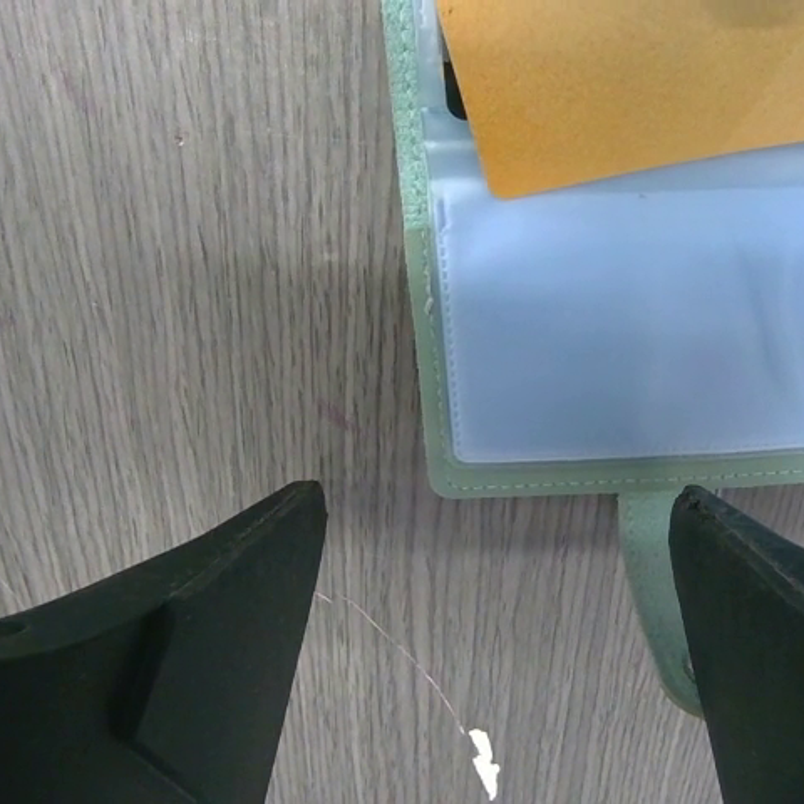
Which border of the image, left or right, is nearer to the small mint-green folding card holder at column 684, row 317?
right
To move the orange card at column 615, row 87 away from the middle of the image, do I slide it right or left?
right
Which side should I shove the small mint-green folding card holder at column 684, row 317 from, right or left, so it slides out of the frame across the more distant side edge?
right
